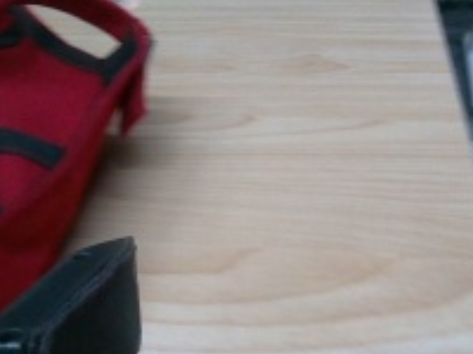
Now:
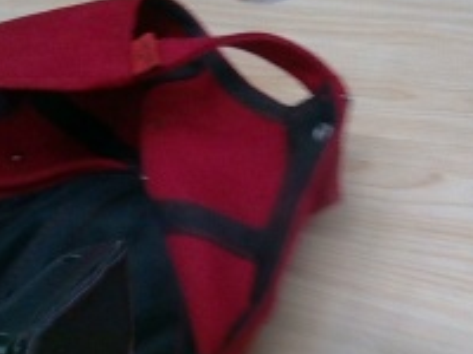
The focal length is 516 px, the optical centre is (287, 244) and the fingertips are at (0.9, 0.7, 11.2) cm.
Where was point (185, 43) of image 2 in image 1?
out of view
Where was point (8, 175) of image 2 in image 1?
out of view
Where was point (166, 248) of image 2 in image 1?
out of view
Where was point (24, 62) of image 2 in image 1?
out of view
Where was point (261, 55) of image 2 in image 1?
[70, 12]
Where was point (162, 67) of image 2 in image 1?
out of view
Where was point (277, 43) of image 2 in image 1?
out of view
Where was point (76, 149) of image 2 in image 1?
out of view
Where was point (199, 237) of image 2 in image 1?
[12, 154]
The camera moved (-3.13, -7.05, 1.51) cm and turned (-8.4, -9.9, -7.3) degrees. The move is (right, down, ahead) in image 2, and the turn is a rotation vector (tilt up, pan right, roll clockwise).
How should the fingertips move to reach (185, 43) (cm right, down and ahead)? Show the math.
In image 1: out of view, so can't triangulate
Estimated depth ≈ 19.6 cm
Right of the camera = (x - centre x) × depth / focal length = (185 - 287) × 19.6 / 516 = -3.9 cm
Down from the camera = (y - centre y) × depth / focal length = (43 - 244) × 19.6 / 516 = -7.6 cm
Offset = (right, down, depth) - fingertips = (-3.9, -7.6, 19.6) - (0.9, 0.7, 11.2) = (-4.8, -8.3, 8.4) cm
Would the fingertips close on that exact spot? no
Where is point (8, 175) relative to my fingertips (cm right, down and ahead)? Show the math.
In image 1: out of view, so can't triangulate
Estimated depth ≈ 23.8 cm
Right of the camera = (x - centre x) × depth / focal length = (8 - 287) × 23.8 / 516 = -12.9 cm
Down from the camera = (y - centre y) × depth / focal length = (175 - 244) × 23.8 / 516 = -3.2 cm
Offset = (right, down, depth) - fingertips = (-12.9, -3.2, 23.8) - (0.9, 0.7, 11.2) = (-13.8, -3.9, 12.6) cm
Would the fingertips close on that exact spot? no
